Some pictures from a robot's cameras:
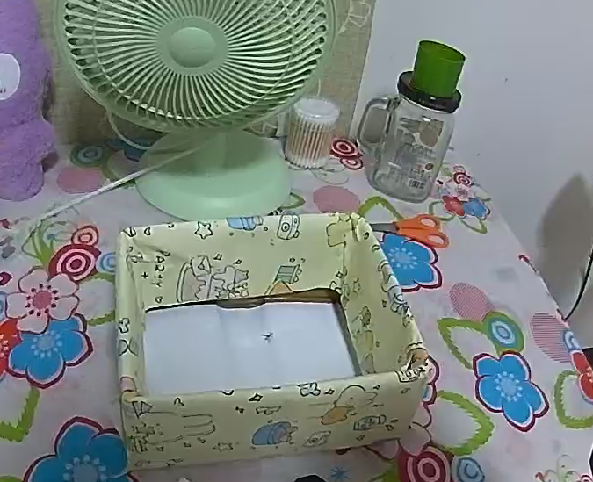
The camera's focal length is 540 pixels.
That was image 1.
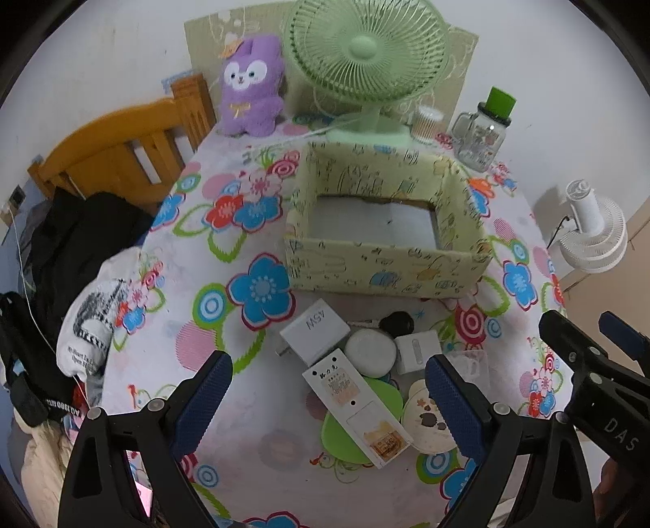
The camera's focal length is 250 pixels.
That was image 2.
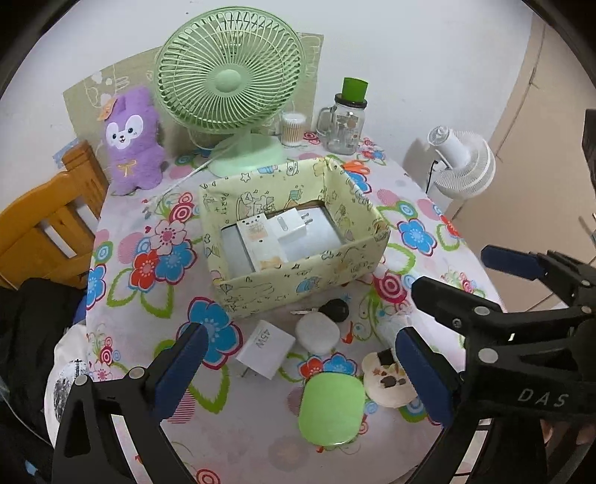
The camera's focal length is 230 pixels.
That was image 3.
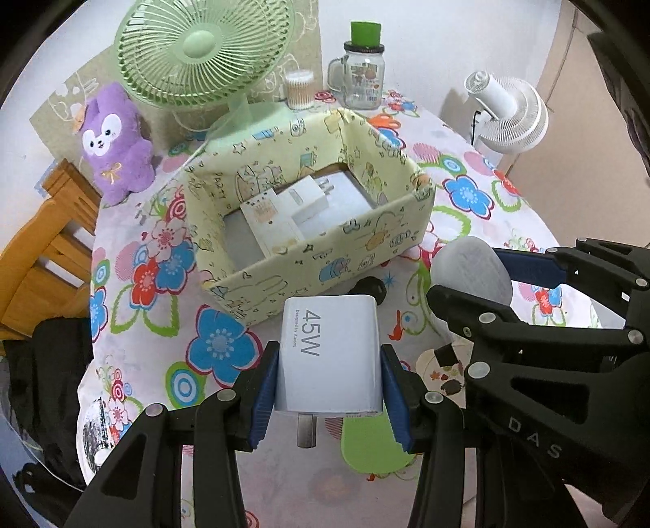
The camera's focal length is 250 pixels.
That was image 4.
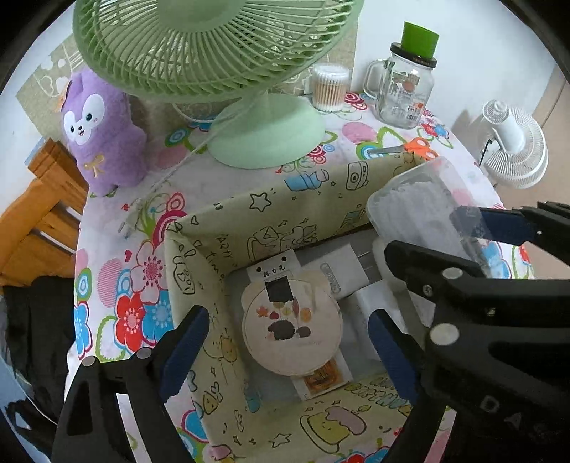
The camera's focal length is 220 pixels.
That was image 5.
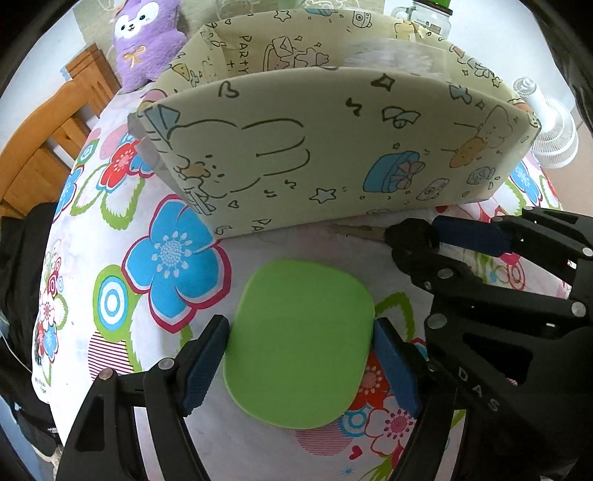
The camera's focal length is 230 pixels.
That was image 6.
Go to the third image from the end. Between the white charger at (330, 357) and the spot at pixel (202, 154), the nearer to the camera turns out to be the white charger at (330, 357).
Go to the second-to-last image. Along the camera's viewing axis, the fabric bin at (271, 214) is 13.6 centimeters out.
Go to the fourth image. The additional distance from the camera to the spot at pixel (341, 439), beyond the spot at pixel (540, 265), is 9.4 centimeters.
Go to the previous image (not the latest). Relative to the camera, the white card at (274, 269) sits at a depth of 17.8 centimeters.
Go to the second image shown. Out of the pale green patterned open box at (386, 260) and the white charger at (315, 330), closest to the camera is the pale green patterned open box.
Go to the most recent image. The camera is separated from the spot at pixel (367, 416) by 10.1 centimeters.
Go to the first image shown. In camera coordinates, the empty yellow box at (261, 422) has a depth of 31.9 centimeters.
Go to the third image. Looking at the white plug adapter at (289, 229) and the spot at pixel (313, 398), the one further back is the white plug adapter at (289, 229).
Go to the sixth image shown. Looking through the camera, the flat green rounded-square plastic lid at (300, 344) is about 10.7 centimeters away.
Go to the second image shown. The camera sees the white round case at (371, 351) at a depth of 24.0 centimeters.
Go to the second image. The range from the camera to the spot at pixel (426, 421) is 20.3 centimeters.
